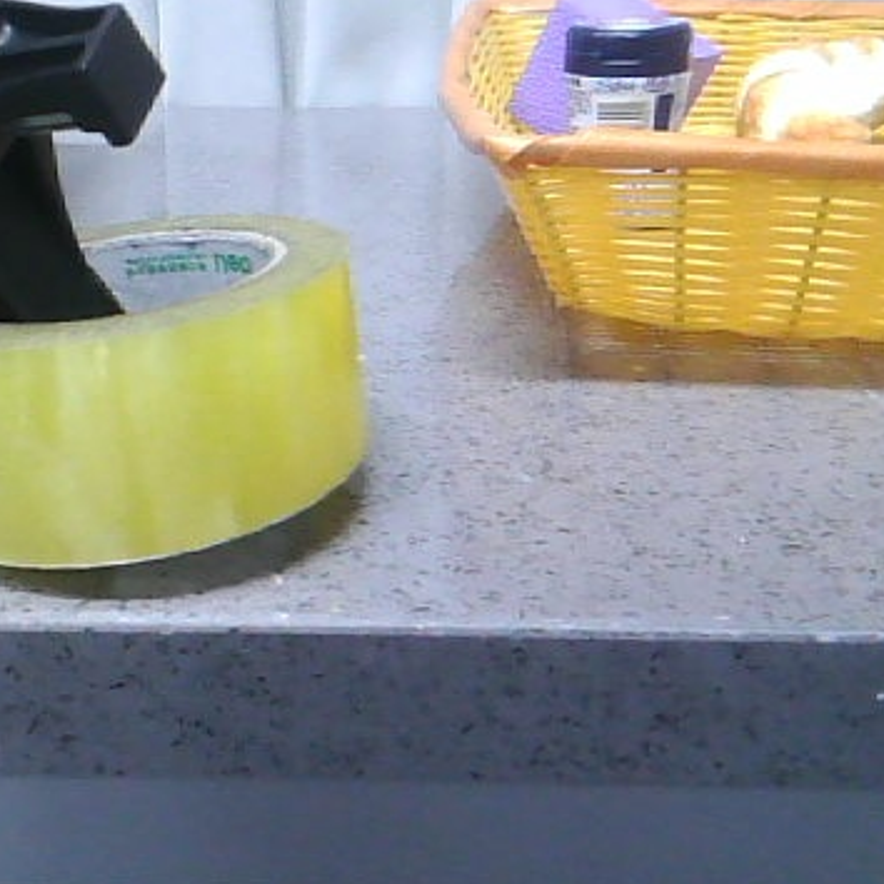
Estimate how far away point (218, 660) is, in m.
0.255
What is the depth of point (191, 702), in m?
0.258
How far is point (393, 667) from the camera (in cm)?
25.4
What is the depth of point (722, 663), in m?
0.252
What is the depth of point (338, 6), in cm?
80.7
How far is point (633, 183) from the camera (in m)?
0.337
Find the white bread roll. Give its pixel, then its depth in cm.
(825, 91), 58.1 cm
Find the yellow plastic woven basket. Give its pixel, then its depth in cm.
(720, 230), 34.7 cm
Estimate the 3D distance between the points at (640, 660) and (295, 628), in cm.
7.1
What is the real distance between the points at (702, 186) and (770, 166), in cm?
1.8
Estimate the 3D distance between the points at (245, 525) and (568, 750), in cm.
8.4
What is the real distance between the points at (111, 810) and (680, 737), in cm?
13.3
